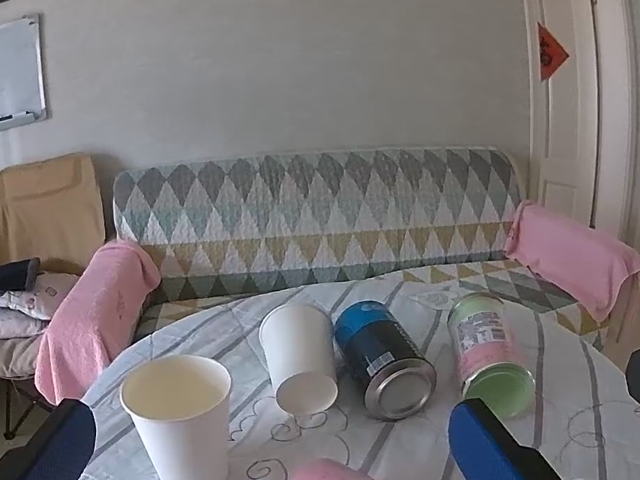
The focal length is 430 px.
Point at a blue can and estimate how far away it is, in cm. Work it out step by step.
Location: (384, 367)
Edges: (351, 375), (414, 343)
Apparent size = √((414 − 351)² + (375 − 343)²) = 71 px
Actual size ≈ 5.8 cm
Distance from the camera = focal length × actual size ÷ apparent size = 430 × 5.8 ÷ 71 = 35.1 cm
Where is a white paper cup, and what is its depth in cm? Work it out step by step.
Location: (298, 358)
Edges: (266, 366), (335, 349)
Apparent size = √((335 − 266)² + (366 − 349)²) = 71 px
Actual size ≈ 6.0 cm
Distance from the camera = focal length × actual size ÷ apparent size = 430 × 6.0 ÷ 71 = 36.3 cm
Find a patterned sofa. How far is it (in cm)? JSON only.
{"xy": [314, 224], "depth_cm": 143.5}
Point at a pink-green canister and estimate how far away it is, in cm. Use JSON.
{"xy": [488, 364], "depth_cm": 29.4}
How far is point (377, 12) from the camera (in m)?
1.387
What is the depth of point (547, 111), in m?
2.180
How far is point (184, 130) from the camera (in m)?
1.473
